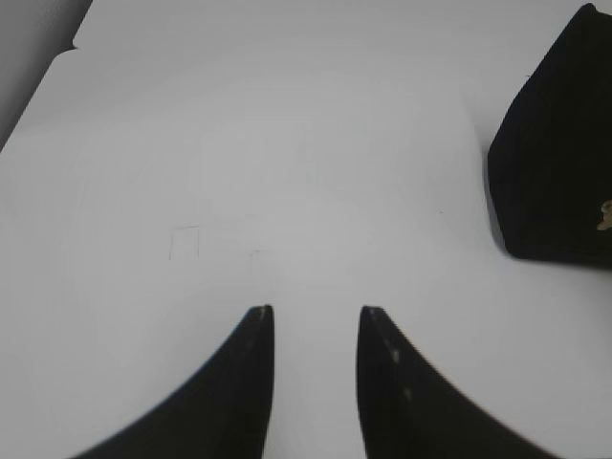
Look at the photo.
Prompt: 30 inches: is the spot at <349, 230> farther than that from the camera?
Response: no

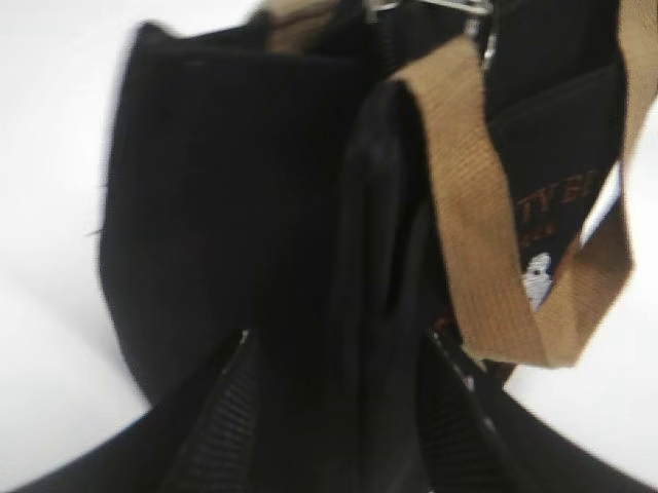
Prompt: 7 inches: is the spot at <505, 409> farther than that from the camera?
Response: no

